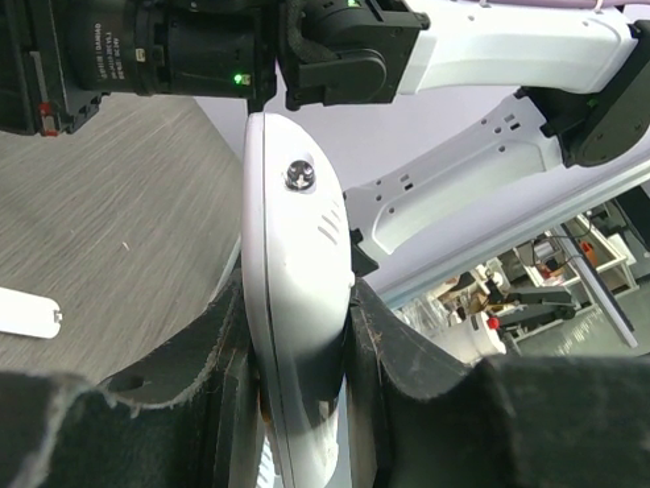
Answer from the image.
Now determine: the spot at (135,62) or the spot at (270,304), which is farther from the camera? the spot at (135,62)
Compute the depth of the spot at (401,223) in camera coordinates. roughly 47.3 centimeters
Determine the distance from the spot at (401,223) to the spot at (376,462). roughly 41.3 centimeters
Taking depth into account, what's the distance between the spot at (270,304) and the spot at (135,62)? roughly 23.3 centimeters
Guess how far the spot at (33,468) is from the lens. roughly 3.1 centimeters
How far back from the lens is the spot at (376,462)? roughly 6.7 centimeters
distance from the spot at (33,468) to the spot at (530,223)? roughly 83.8 centimeters
